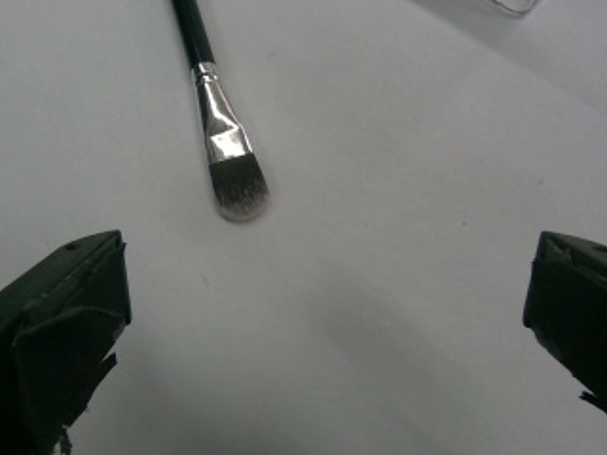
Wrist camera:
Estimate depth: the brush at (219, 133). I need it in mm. ~174 mm
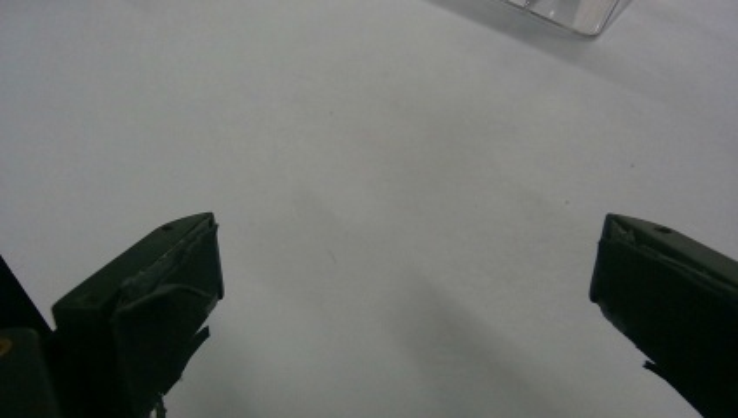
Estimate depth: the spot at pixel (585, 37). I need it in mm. ~208 mm
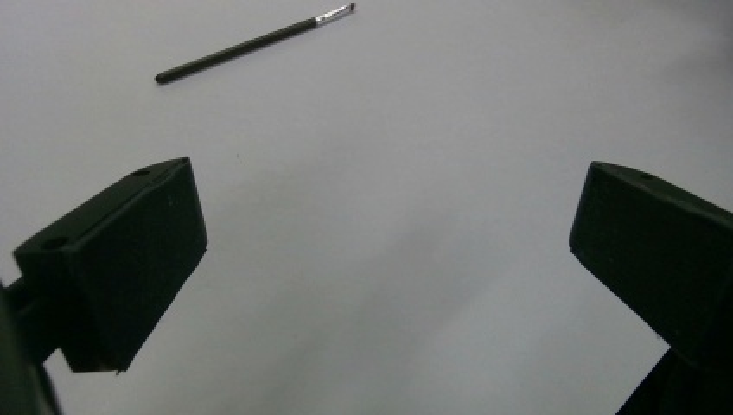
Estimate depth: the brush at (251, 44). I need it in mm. ~247 mm
